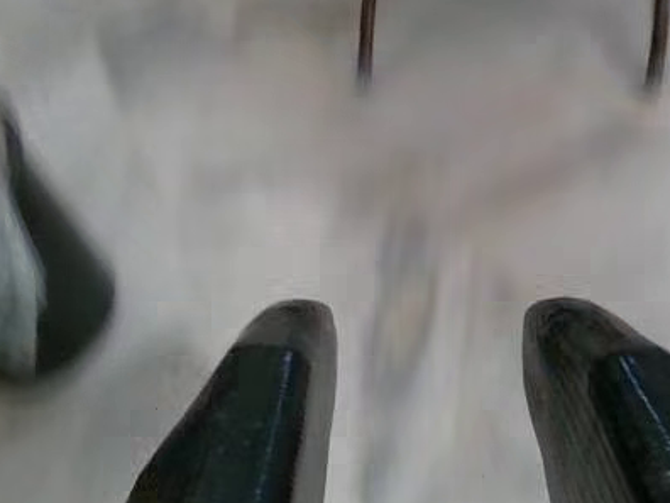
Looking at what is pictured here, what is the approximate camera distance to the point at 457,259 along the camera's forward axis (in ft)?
2.666

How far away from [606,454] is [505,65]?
0.950 metres

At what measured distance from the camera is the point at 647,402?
0.063 m

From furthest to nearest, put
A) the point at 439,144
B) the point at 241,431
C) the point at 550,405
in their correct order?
the point at 439,144 > the point at 550,405 > the point at 241,431

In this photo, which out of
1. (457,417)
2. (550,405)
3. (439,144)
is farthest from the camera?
(439,144)

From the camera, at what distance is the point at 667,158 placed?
0.837 meters

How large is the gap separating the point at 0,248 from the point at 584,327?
744mm

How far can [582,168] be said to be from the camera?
33.29 inches

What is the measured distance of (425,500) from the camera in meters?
0.725

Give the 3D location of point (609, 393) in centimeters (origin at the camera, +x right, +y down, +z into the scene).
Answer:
(2.7, 1.4, 6.6)

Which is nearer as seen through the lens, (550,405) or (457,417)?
(550,405)

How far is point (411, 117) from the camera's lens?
0.924 meters

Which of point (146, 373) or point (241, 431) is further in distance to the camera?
point (146, 373)

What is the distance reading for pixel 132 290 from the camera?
874mm

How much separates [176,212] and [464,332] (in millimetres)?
402

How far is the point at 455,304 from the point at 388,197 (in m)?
0.167

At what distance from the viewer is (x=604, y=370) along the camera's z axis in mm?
69

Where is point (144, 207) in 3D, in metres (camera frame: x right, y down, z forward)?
(-0.247, -0.057, 0.921)

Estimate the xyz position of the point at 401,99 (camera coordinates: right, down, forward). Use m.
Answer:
(0.093, -0.208, 0.943)

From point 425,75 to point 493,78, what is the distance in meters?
0.094

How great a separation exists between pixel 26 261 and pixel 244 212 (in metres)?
0.259

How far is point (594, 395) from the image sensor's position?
0.223ft
